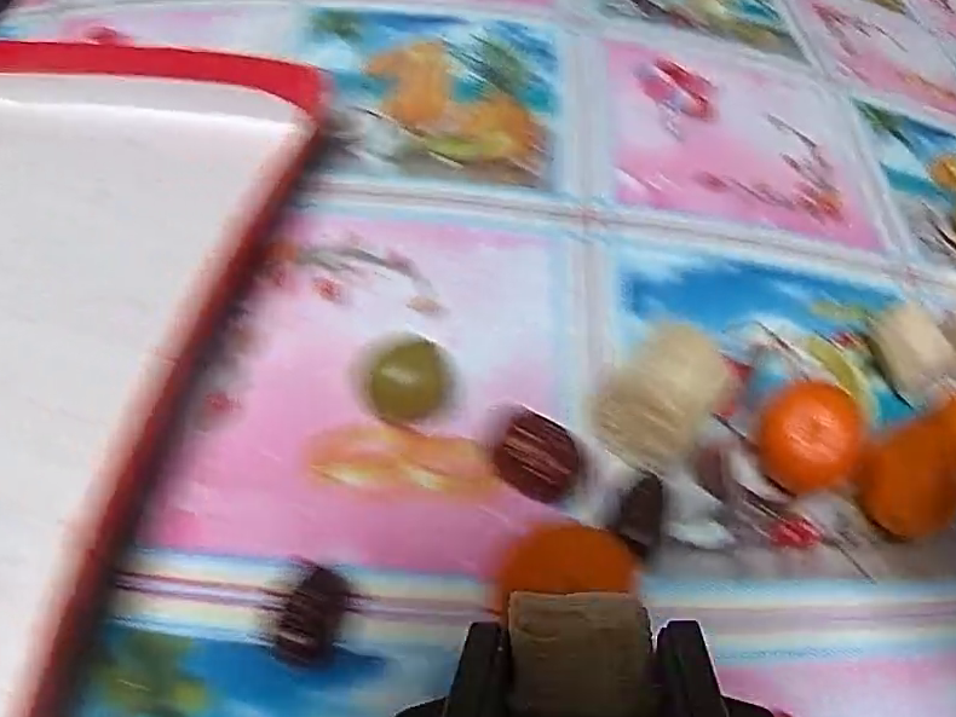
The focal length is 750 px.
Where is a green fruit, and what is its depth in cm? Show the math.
Location: (408, 376)
Opposite edges: (359, 385), (454, 374)
Span in pixels = √((454 - 359)² + (385 - 374)²) = 96 px
True span ≈ 2.7 cm
Distance = focal length · true span / span in pixels = 750 · 2.7 / 96 = 21.1 cm
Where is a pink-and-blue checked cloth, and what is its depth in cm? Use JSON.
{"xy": [717, 144], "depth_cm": 31.3}
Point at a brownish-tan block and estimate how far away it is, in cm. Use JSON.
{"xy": [580, 670], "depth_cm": 11.7}
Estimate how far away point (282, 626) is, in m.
0.161
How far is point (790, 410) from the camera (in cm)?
21.4
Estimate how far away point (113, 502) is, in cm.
15.2
